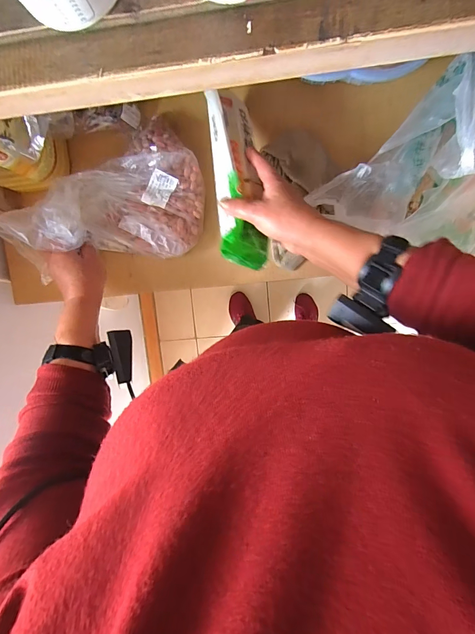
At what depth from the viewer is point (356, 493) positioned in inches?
5.75

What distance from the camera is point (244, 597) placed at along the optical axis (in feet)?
0.414

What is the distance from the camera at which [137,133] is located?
524mm

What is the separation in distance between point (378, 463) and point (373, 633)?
6.0cm

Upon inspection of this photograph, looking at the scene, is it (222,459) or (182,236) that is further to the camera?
(182,236)

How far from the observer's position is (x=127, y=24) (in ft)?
0.726

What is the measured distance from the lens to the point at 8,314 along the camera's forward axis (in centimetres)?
57.7

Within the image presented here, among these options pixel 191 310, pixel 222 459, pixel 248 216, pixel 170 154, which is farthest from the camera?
pixel 191 310

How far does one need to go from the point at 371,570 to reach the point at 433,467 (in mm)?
50

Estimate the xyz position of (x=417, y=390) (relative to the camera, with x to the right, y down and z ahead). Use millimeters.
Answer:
(95, 39, 174)

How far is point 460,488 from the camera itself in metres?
0.136

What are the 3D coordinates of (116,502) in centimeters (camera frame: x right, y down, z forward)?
(-6.5, 9.9, 17.7)

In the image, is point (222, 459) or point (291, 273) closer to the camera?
point (222, 459)

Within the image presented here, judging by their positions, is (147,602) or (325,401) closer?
(147,602)

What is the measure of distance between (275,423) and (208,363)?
72 millimetres

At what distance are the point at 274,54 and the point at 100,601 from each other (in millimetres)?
315

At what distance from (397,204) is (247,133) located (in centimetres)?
22.9

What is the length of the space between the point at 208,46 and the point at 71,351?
340 millimetres

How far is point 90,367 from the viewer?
1.312ft

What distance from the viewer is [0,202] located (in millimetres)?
537

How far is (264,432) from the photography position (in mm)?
181

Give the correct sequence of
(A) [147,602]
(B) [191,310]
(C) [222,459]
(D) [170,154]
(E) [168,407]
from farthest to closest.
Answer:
(B) [191,310]
(D) [170,154]
(E) [168,407]
(C) [222,459]
(A) [147,602]

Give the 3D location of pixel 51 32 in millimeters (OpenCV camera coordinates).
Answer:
(-125, -191, 222)
